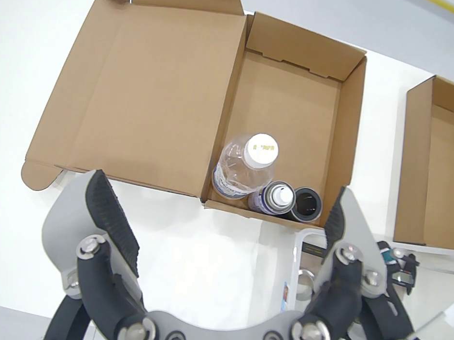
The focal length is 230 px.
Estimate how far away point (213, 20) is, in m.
0.370
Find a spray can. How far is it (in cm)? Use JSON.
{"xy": [277, 198], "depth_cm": 29.9}
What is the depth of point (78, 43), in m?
0.369
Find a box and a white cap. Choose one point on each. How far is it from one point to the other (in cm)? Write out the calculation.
Box: at (165, 72), depth ≈ 35.5 cm
White cap: at (260, 148), depth ≈ 21.3 cm
Gap in the image plane ≈ 18.9 cm
Depth gap = 35.5 - 21.3 = 14.2 cm
Total distance = √(gap in the image plane² + depth gap²) = √(18.9² + 14.2²) = 23.6 cm
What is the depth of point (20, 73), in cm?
36.6
